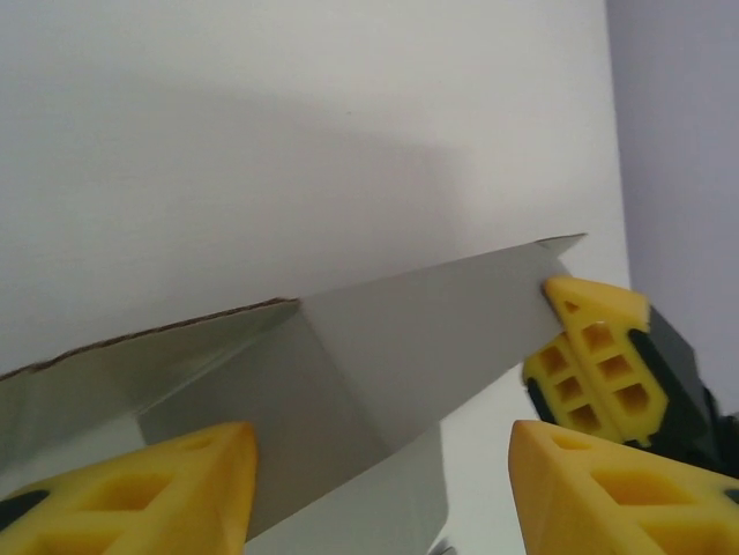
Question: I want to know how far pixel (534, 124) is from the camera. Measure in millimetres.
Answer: 430

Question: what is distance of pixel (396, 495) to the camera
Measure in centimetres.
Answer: 27.7

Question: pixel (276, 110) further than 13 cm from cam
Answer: Yep

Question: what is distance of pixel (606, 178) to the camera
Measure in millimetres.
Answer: 584

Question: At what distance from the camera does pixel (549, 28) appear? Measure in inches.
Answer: 18.1

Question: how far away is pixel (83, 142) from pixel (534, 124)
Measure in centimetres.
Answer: 38.8

